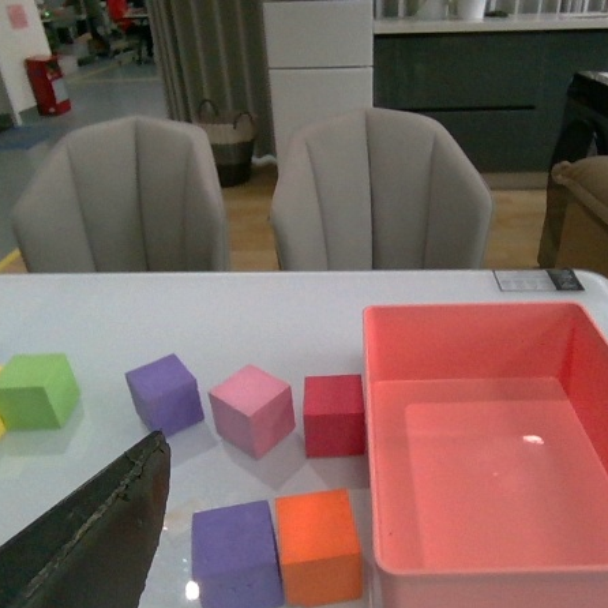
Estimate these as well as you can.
[INFO] alignment offset from the tool axis to the coral bin at (513, 605): Right 10 cm / down 27 cm.
[INFO] axial distance tip to the coral bin at (513, 605): 15 cm.
